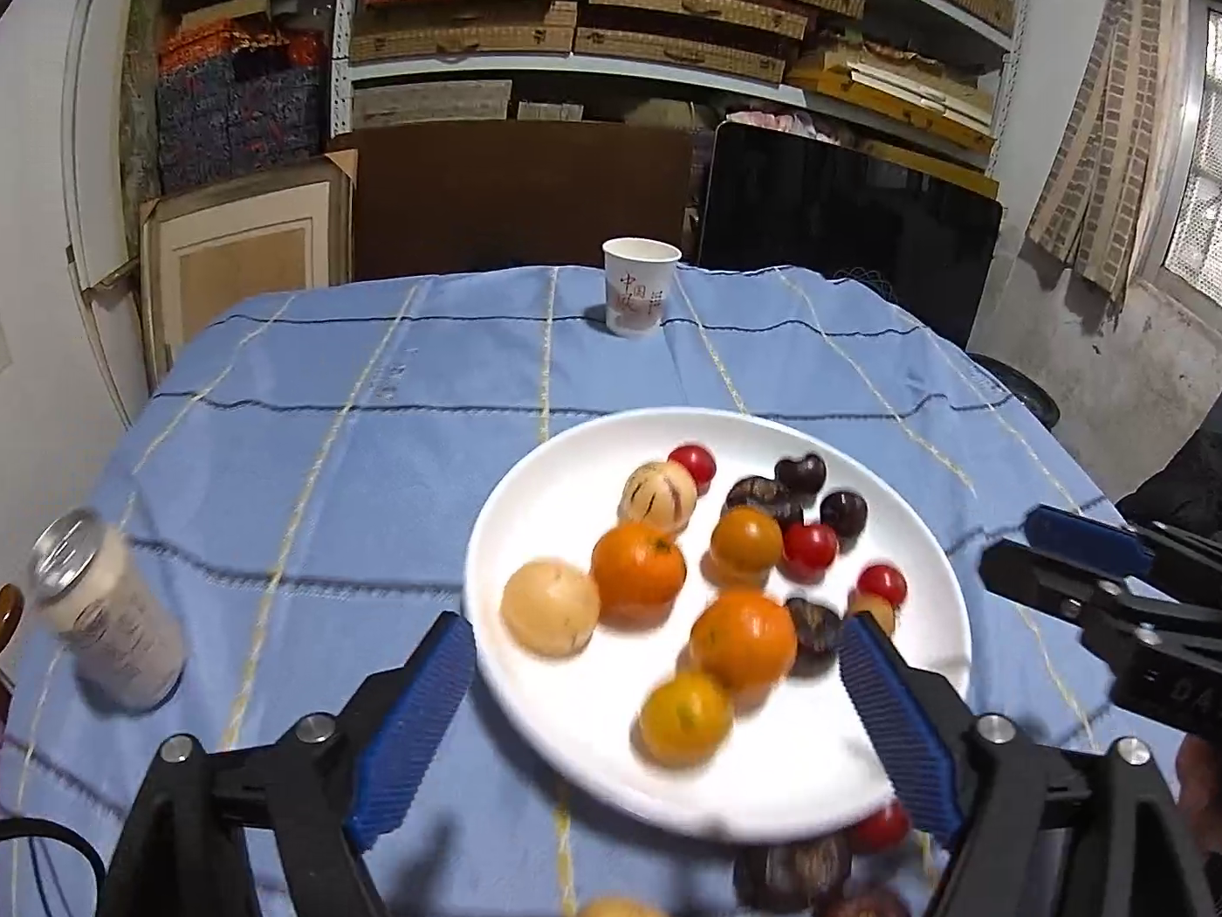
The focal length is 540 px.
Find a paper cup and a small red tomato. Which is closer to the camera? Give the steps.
Paper cup: at (641, 268), depth ≈ 45.4 cm
Small red tomato: at (882, 580), depth ≈ 26.5 cm
Compare the depths: 26.5 < 45.4
Closer to the camera: small red tomato
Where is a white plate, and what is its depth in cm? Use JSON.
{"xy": [795, 768], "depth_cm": 20.5}
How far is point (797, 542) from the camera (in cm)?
28.1
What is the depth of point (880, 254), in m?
1.343
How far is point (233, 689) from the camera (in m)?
0.187
